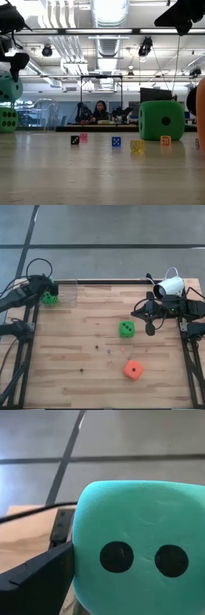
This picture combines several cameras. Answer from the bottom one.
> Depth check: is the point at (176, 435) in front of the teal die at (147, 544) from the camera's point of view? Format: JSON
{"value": false}
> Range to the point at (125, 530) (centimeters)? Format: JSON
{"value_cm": 9}
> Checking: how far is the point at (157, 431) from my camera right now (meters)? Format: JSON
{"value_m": 1.75}
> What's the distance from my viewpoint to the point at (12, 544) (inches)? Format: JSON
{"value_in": 13}
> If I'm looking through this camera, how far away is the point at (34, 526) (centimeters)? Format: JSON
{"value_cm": 35}
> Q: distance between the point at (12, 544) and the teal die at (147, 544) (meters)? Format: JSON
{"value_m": 0.31}
